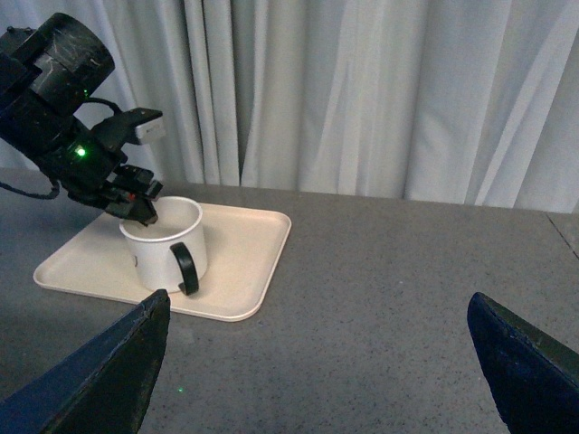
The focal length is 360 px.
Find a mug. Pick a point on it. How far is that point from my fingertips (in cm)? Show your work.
Where the fingertips would meet: pixel (318, 302), depth ~ 10.0 cm
Mug: pixel (167, 248), depth ~ 39.3 cm
Ahead = object depth - fingertip depth = 39.3 - 10.0 = 29.3 cm
Right of the fingertips ~ -14.1 cm
Down from the fingertips ~ 0.7 cm
Straight-line distance = sqrt(ahead**2 + right**2 + down**2) = sqrt(29.3**2 + (-14.1)**2 + 0.7**2) = 32.5 cm
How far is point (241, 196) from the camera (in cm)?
65.2
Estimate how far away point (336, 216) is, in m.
0.592
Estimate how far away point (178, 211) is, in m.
0.459
